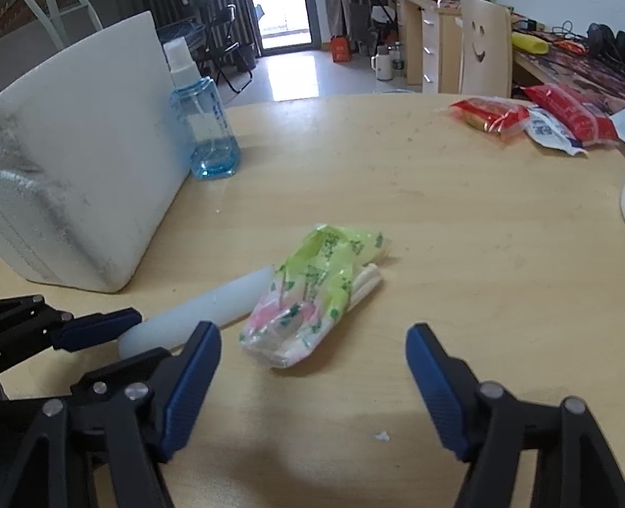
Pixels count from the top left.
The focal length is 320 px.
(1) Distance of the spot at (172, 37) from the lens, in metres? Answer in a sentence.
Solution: The distance from the camera to the spot at (172, 37) is 2.325 metres.
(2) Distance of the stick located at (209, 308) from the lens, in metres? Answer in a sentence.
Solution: The distance from the camera to the stick located at (209, 308) is 0.170 metres.
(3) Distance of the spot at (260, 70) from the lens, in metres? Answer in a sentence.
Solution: The distance from the camera to the spot at (260, 70) is 2.718 metres.
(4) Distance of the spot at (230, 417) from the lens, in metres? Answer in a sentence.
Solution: The distance from the camera to the spot at (230, 417) is 0.138 metres.
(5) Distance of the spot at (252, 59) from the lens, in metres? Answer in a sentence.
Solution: The distance from the camera to the spot at (252, 59) is 2.744 metres.
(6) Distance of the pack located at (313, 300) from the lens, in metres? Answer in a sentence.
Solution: The distance from the camera to the pack located at (313, 300) is 0.140 metres.
